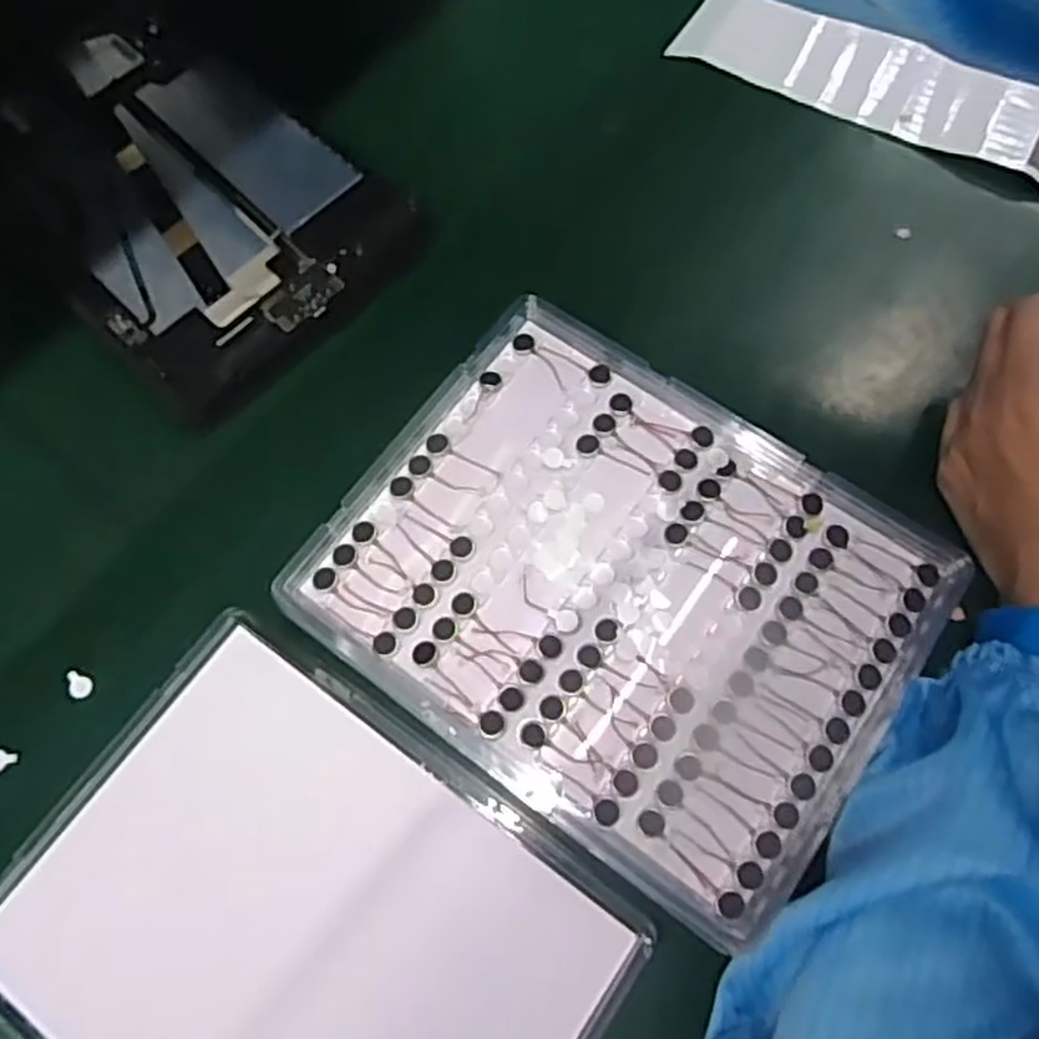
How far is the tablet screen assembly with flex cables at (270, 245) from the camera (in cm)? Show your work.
Opposite edges: (74, 49), (349, 322)
Real span ≈ 19.7 cm
Span in the image = √((349 - 74)² + (322 - 49)²) = 387 px
Focal length ≈ 850 px
Distance from the camera = focal length × real span / span in the image = 850 × 19.7 / 387 = 43.3 cm
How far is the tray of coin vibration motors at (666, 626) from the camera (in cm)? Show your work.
Opposite edges: (403, 426), (861, 775)
Real span ≈ 23.2 cm
Span in the image = √((861 - 403)² + (775 - 426)²) = 576 px
Distance from the camera = focal length × real span / span in the image = 850 × 23.2 / 576 = 34.2 cm
